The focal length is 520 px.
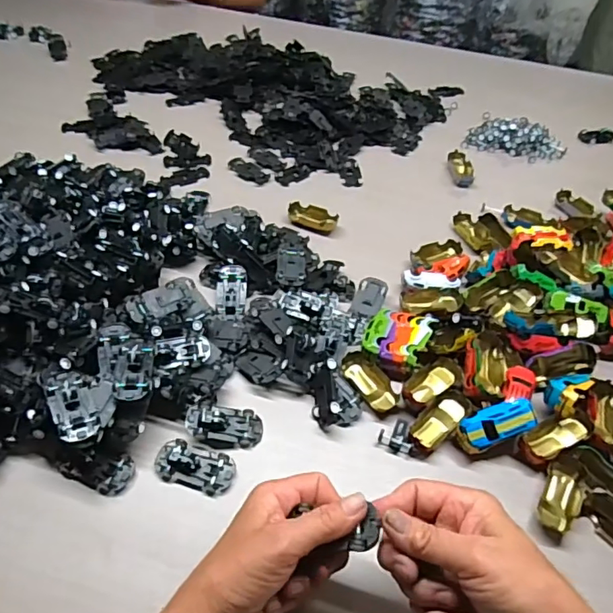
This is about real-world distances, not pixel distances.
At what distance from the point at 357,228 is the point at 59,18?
817 millimetres

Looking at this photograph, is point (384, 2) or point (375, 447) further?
point (384, 2)

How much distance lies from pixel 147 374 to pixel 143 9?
3.035 feet

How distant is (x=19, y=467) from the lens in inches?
16.60

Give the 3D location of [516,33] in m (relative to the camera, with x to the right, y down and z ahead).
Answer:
(0.810, -1.055, 1.992)

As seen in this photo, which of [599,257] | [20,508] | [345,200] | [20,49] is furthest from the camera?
[20,49]

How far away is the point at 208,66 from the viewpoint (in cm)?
88.8

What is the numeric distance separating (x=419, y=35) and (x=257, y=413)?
2.10m

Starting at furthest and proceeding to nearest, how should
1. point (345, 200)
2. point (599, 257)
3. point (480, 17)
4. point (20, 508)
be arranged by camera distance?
1. point (480, 17)
2. point (345, 200)
3. point (599, 257)
4. point (20, 508)

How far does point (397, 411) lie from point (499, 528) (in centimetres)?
17.8

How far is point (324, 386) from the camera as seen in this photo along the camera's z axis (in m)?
0.46

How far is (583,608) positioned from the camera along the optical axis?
0.892ft

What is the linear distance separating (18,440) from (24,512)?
5.8 cm

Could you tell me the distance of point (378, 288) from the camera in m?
0.56

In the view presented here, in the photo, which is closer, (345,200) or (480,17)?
(345,200)

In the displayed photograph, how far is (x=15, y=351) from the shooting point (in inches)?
18.17

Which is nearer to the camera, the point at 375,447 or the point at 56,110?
the point at 375,447

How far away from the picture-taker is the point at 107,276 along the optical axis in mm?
495

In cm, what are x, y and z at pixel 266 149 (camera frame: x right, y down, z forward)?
(-5.8, -22.8, 74.9)

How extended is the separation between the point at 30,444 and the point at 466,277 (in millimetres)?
467

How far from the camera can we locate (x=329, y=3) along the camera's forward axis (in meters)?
2.17

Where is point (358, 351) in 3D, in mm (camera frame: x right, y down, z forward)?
(51, 44, 508)

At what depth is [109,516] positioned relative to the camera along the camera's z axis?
0.40 metres
